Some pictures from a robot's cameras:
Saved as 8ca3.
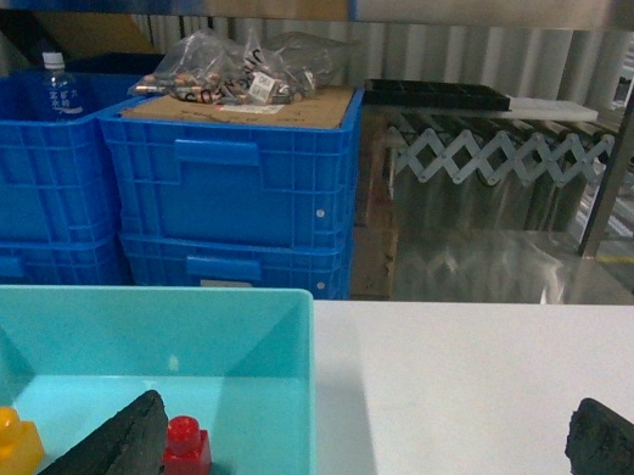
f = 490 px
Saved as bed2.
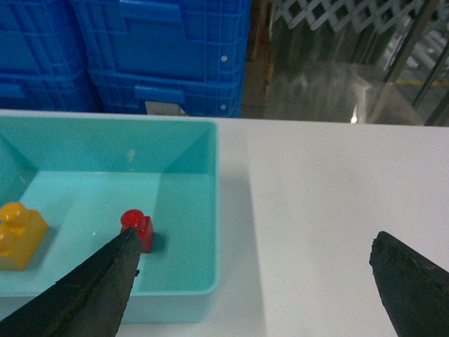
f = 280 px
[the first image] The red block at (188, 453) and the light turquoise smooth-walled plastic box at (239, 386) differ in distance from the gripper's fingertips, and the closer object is the red block.
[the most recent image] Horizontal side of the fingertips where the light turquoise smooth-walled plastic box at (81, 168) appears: left
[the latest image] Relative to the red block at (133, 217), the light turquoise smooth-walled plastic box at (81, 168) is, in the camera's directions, 11.9 cm left, 5.7 cm up and 11.9 cm forward.
